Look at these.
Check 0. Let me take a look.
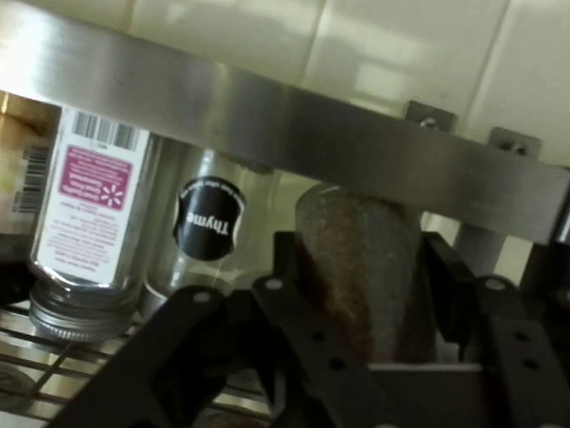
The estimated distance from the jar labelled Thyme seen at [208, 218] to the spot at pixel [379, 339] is 8 centimeters.
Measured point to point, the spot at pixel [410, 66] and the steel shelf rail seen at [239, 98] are 12 centimeters apart.
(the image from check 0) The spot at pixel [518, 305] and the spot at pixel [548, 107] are 15 centimeters apart.
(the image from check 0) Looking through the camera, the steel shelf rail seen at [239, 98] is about 14 centimeters away.
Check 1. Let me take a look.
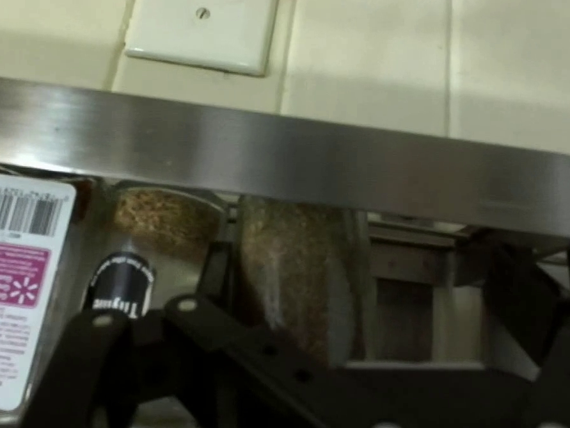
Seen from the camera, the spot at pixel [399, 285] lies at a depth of 20 centimeters.
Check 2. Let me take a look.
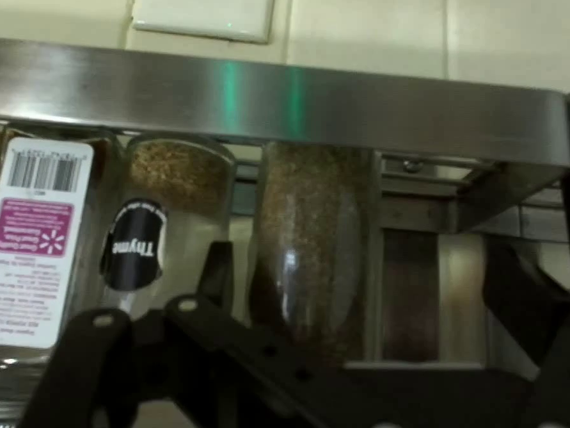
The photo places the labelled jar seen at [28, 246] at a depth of 15 centimeters.
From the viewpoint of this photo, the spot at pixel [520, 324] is 14 centimeters away.
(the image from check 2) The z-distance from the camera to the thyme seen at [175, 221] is 16 centimeters.
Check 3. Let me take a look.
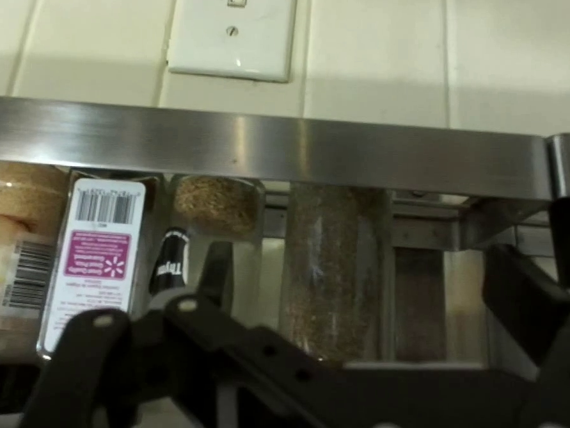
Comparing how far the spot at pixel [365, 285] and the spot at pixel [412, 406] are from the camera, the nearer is the spot at pixel [412, 406].
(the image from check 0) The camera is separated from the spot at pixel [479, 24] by 22 centimeters.
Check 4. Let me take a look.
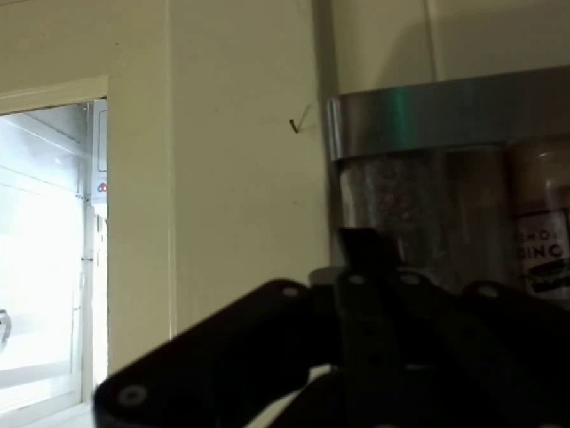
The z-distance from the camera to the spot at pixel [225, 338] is 10 centimeters.
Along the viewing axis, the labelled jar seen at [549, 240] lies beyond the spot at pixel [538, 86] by 4 centimeters.
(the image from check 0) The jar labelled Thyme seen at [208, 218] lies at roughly 17 centimeters from the camera.
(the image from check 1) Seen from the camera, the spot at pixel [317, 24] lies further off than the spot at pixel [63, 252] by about 9 centimeters.
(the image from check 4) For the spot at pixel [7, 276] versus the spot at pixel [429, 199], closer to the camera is the spot at pixel [429, 199].
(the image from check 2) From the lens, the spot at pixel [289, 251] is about 14 centimeters away.
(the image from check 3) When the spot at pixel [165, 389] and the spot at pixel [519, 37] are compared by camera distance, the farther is the spot at pixel [519, 37].
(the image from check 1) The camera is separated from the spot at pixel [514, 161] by 13 centimeters.
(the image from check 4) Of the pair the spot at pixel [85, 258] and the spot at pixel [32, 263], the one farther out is the spot at pixel [85, 258].
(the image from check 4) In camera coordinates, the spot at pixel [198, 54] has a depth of 27 centimeters.
